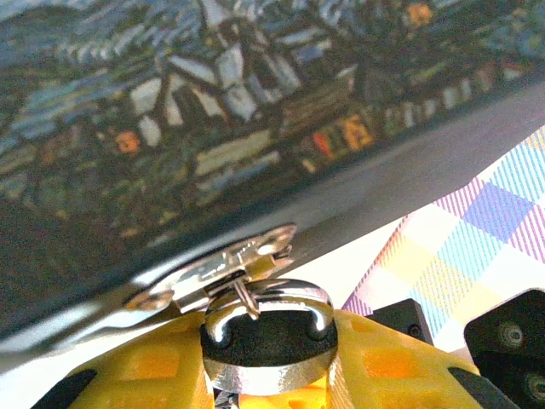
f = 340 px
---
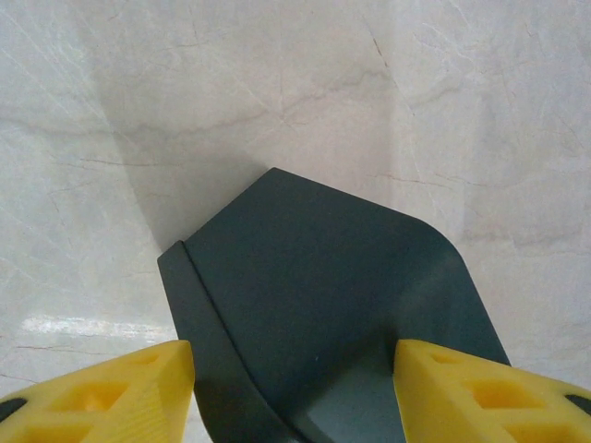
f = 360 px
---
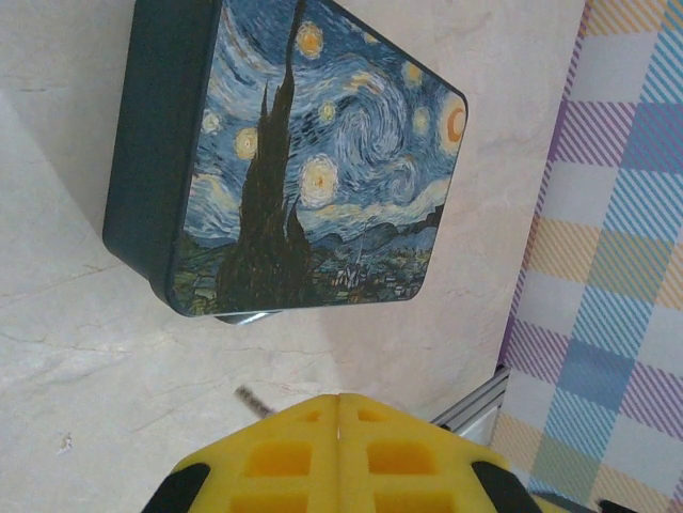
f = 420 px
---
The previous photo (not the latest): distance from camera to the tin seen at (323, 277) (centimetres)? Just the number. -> 10.0
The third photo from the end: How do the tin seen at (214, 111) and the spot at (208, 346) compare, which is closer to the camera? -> tin seen at (214, 111)
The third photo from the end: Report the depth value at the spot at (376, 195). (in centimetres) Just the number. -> 6.9
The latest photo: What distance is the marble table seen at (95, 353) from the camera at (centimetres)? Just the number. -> 20.8
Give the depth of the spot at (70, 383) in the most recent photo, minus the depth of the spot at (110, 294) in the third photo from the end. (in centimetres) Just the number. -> 15.3
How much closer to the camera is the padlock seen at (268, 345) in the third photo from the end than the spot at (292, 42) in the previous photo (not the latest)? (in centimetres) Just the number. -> 11.1
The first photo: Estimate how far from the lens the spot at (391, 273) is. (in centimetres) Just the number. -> 73.2
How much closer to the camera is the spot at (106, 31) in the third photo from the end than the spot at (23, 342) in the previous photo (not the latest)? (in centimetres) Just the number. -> 12.3
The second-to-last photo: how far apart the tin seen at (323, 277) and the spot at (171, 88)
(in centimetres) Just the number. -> 12.1
